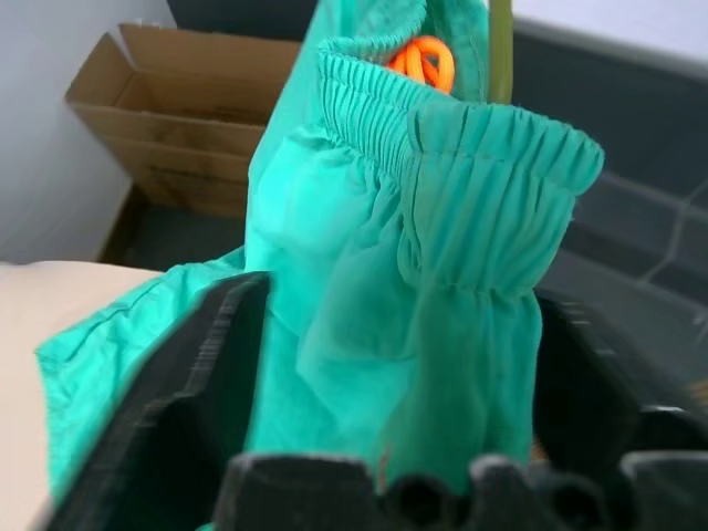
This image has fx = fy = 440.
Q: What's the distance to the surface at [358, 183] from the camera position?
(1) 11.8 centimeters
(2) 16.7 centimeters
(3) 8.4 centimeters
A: 1
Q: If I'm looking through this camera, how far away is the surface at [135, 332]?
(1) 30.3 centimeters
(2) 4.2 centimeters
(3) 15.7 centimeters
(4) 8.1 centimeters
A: 1
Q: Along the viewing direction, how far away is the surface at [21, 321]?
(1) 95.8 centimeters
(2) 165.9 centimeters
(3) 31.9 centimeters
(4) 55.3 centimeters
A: 3
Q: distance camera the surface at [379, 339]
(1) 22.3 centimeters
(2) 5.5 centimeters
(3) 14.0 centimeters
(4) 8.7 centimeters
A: 4
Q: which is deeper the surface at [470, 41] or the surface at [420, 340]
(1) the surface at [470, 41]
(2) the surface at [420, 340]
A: 1
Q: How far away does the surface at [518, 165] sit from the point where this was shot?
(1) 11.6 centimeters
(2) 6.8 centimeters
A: 2
